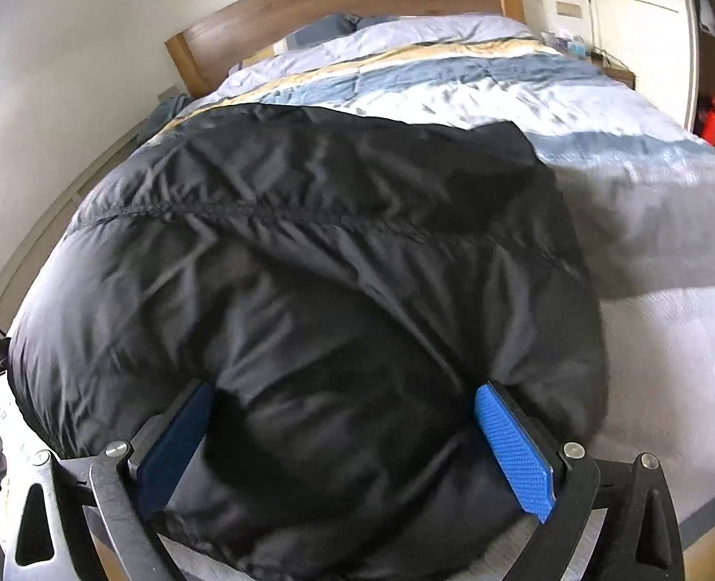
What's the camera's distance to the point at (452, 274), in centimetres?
12.5 centimetres
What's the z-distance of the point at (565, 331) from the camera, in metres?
0.110 metres
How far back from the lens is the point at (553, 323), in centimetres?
11.2 centimetres
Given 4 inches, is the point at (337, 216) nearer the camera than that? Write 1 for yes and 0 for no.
0
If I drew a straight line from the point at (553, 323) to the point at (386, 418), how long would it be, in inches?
3.1 inches
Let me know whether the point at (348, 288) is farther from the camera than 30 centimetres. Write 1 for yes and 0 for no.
0
